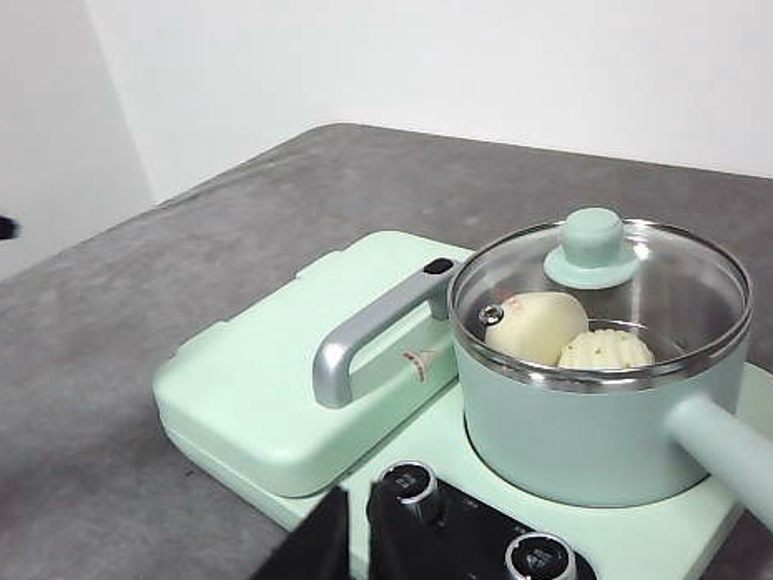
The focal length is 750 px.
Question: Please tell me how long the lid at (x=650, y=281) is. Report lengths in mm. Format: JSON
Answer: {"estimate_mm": 151}

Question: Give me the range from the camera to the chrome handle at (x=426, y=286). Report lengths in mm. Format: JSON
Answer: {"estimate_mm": 477}

